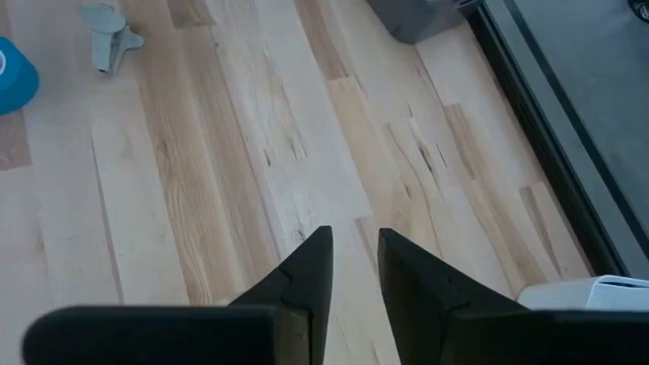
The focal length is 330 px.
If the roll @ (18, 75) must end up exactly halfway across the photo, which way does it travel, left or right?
Right.
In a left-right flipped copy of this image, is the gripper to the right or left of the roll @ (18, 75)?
Left.
